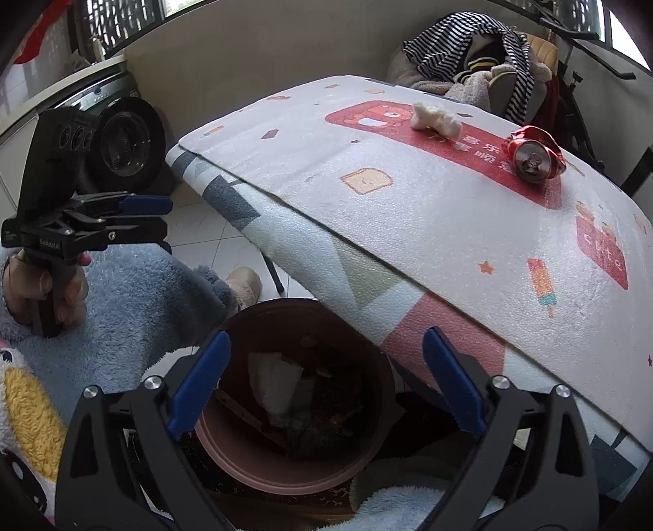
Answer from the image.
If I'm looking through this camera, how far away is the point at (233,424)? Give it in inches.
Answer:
The depth is 12 in.
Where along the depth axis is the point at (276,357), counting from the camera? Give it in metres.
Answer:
Approximately 0.35 m.
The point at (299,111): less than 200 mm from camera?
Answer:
No.
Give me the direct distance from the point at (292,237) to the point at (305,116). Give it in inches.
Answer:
About 12 in.
